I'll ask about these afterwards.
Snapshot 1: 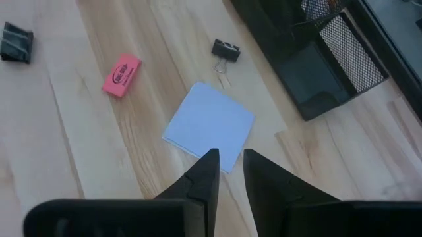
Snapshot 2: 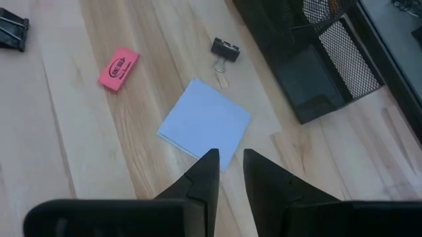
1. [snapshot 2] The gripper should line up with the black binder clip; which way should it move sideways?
Left
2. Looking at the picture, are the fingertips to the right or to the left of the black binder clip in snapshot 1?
Right
